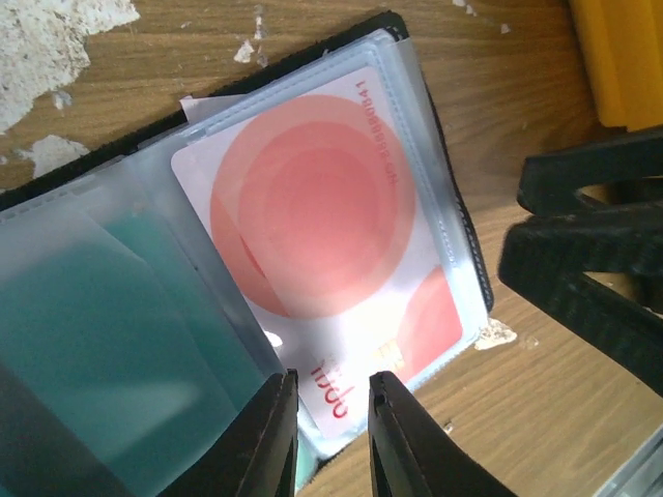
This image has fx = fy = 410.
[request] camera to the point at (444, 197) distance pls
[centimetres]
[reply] Approx. 11.9 cm
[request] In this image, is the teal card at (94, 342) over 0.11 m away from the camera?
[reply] No
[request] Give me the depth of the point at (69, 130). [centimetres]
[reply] Approx. 8.0 cm
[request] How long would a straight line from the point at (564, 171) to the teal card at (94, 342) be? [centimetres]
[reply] Approx. 11.7 cm
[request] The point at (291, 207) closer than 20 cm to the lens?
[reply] Yes
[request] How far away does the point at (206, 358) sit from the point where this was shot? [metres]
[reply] Approx. 0.090 m
